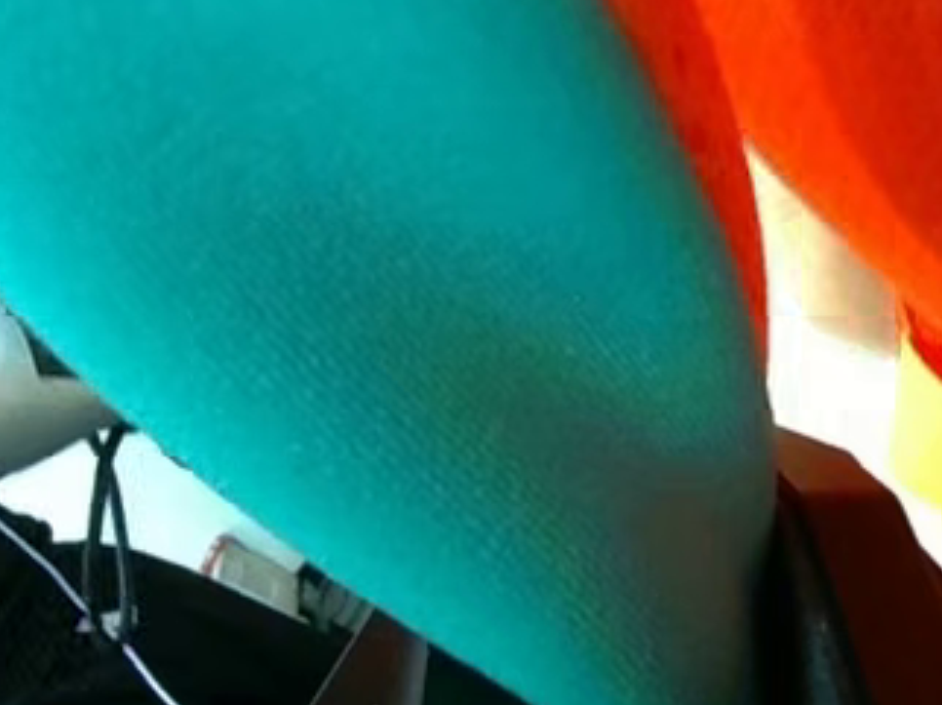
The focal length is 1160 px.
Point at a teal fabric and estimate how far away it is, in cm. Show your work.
Pixel: (364, 250)
Endpoints: (141, 427), (607, 23)
Size in pixels = √((607 − 141)² + (427 − 23)²) = 617 px
Actual size ≈ 2.9 cm
Depth = focal length × actual size ÷ size in pixels = 1160 × 2.9 ÷ 617 = 5.5 cm
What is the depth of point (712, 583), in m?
0.065
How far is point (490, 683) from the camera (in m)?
0.061
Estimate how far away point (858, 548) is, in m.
0.068
